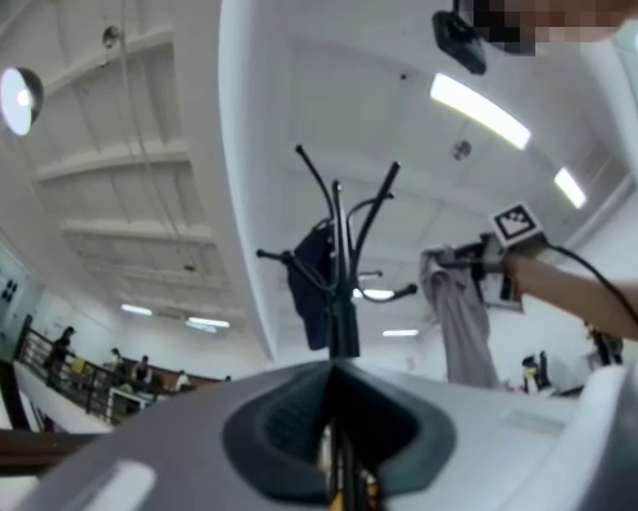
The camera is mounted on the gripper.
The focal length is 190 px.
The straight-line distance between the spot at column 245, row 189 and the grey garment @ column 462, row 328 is 1.49 meters.
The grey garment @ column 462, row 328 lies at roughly 0.26 meters from the camera.
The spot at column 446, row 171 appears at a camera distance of 2.42 meters.
